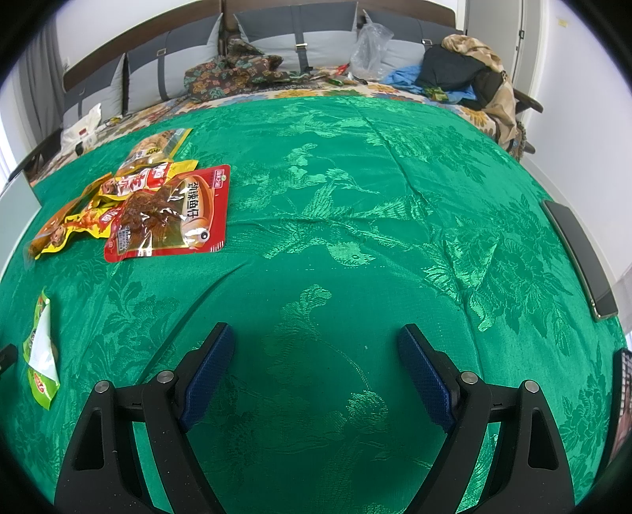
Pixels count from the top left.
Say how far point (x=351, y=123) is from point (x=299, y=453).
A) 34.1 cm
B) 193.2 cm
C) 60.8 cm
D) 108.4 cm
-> A) 34.1 cm
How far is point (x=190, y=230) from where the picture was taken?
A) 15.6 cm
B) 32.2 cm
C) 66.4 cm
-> A) 15.6 cm
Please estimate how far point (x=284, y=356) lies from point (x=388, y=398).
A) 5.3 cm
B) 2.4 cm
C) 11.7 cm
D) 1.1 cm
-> A) 5.3 cm
